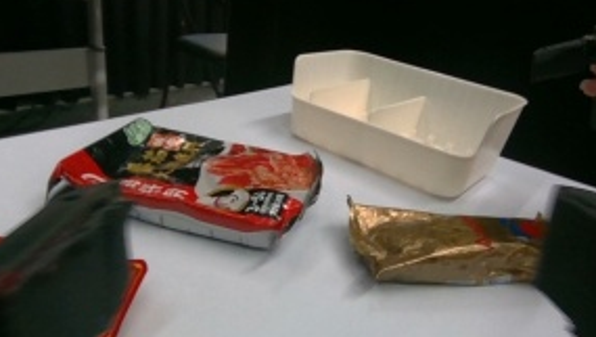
**Question:** Is the distance from the camera to pixel 469,11 smaller than the distance from the camera to pixel 500,260? (Y/N)
**Answer:** N

**Question:** How do pixel 291,176 and pixel 84,310 compare, which is closer to the camera?
**Answer:** pixel 84,310

**Question:** Could you estimate how far pixel 193,271 is from the camera, in m? No need to be exact. Number only.
**Answer:** 0.30

**Question:** How far off is pixel 500,260 from pixel 84,310, in m? No need to be exact. Number only.
**Answer:** 0.31

**Question:** From where the camera is, is pixel 582,243 the more distant one compared to pixel 402,45? (Y/N)
**Answer:** N

**Question:** how far is it pixel 291,176 to pixel 193,271
Use m. No need to be exact. Number only.
**Answer:** 0.11

**Question:** Between pixel 469,11 and pixel 582,243, how far is it, in m? No need to be exact. Number only.
**Answer:** 0.93

